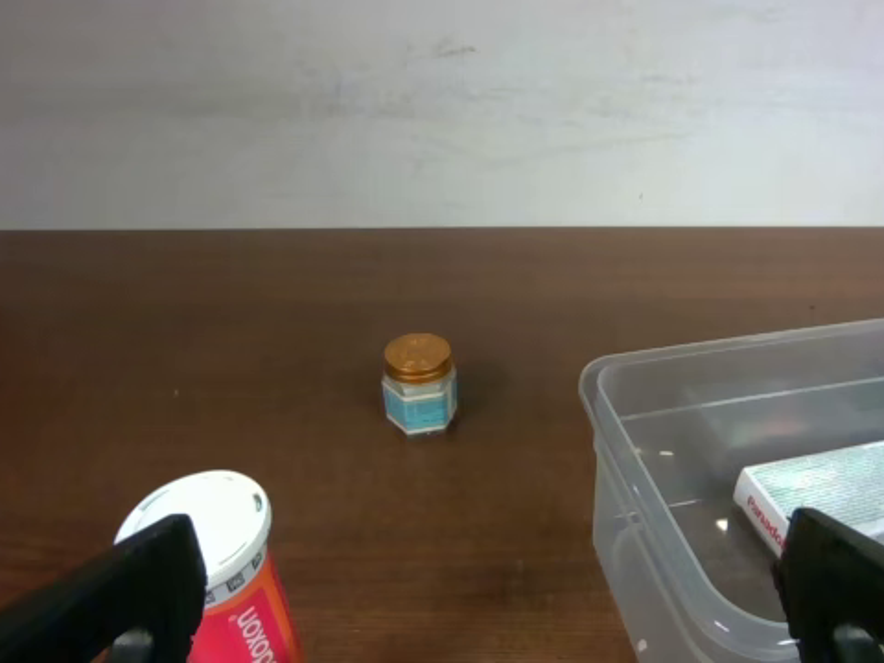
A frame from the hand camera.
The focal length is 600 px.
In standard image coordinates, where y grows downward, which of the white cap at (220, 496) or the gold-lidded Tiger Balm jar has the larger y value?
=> the white cap
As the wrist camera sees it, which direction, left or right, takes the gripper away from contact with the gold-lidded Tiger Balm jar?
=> right
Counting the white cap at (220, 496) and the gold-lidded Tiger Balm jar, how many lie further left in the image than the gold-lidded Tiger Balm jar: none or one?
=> one
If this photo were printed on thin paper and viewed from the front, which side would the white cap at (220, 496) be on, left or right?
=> left
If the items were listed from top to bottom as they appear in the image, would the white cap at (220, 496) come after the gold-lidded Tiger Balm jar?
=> yes
